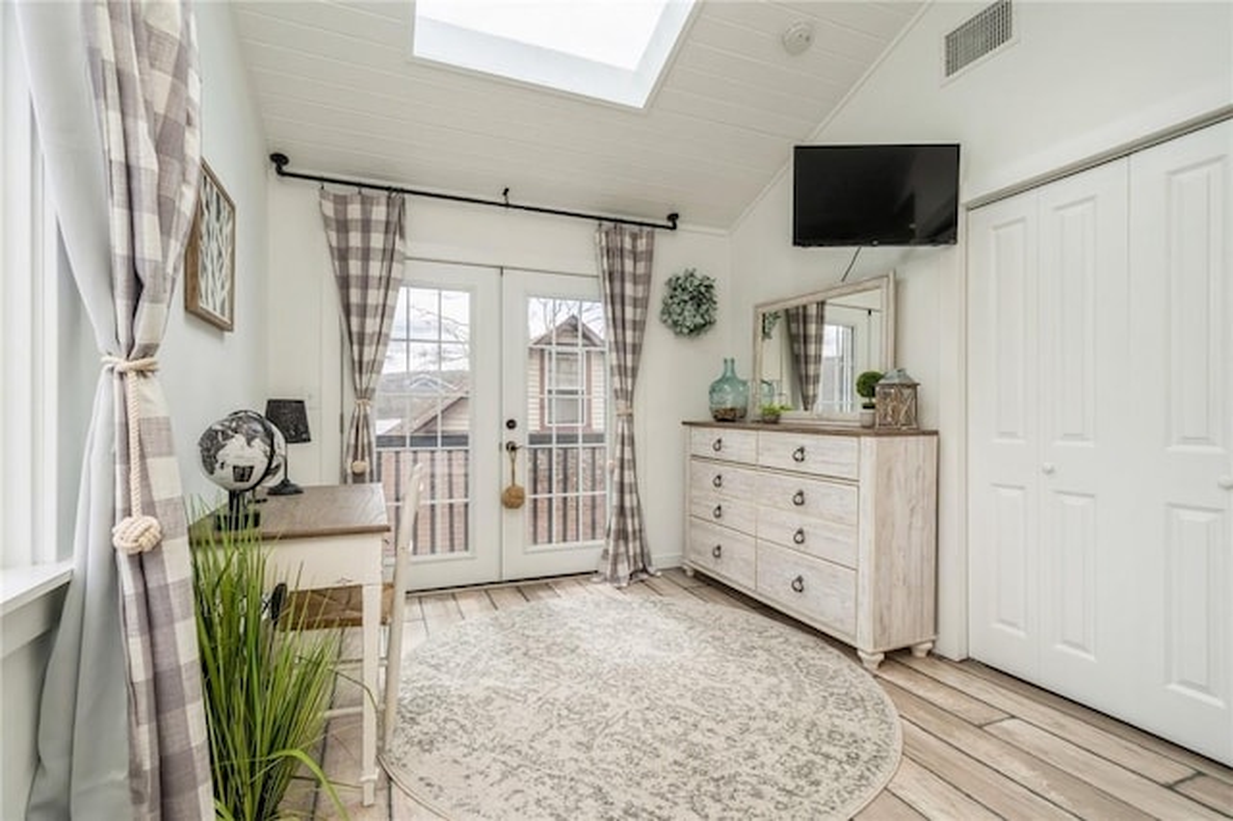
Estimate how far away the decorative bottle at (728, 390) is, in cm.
353.1
